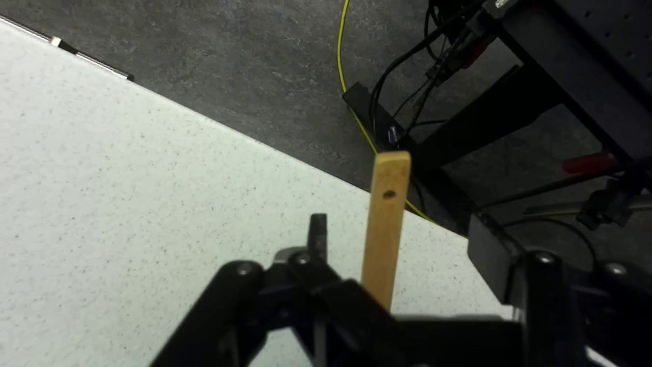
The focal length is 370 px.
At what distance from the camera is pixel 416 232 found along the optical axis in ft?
0.98

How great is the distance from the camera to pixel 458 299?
291 millimetres

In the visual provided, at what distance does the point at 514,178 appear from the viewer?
1.16 m

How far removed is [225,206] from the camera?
298 mm

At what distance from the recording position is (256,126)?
1.16 meters

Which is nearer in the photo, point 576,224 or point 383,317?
point 383,317

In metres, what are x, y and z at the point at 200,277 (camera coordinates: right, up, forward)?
(-0.099, -0.073, 0.291)

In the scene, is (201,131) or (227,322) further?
(201,131)

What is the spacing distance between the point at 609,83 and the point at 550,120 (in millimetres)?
993

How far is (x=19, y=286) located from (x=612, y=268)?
1.216ft

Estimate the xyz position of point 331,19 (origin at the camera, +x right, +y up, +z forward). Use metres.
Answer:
(0.015, 0.543, 1.236)

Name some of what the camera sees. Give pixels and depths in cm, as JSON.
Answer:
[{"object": "spoon", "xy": [385, 231], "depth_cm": 13.5}]

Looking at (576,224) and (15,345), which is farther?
(576,224)

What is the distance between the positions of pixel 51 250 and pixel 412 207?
92.9 centimetres

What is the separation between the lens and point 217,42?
120.3 cm

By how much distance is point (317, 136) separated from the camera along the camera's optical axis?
45.90 inches

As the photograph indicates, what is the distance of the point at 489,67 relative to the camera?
4.062ft

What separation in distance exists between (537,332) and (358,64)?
1228 millimetres
